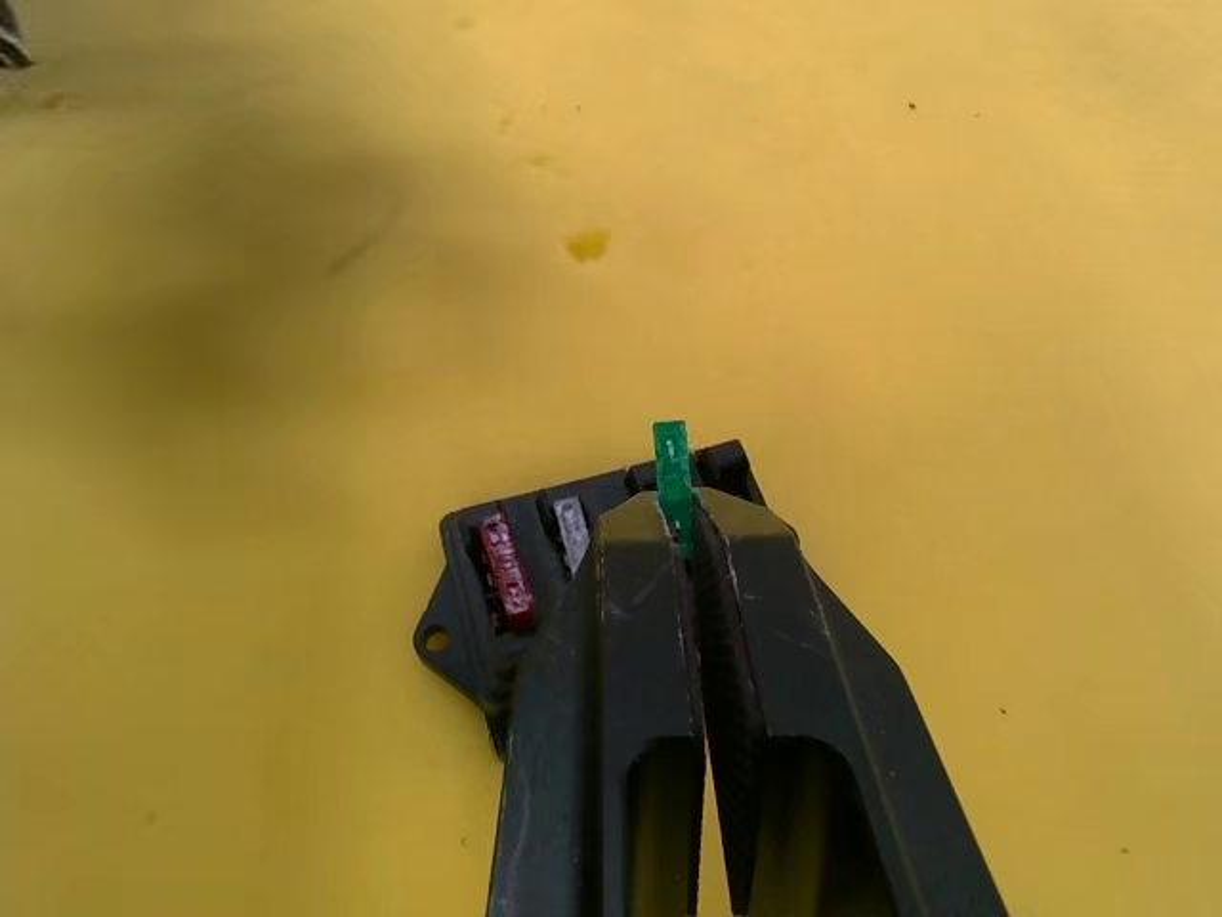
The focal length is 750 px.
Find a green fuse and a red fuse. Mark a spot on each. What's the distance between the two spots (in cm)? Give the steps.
Green fuse: at (676, 495), depth ~ 9.3 cm
Red fuse: at (516, 593), depth ~ 13.5 cm
Offset in the image plane ~ 3.2 cm
Depth offset = 13.5 - 9.3 = 4.2 cm
Straight-line distance = sqrt(offset in the image plane**2 + depth offset**2) = sqrt(3.2**2 + 4.2**2) = 5.3 cm
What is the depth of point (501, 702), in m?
0.134
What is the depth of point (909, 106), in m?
0.244
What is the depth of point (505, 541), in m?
0.139
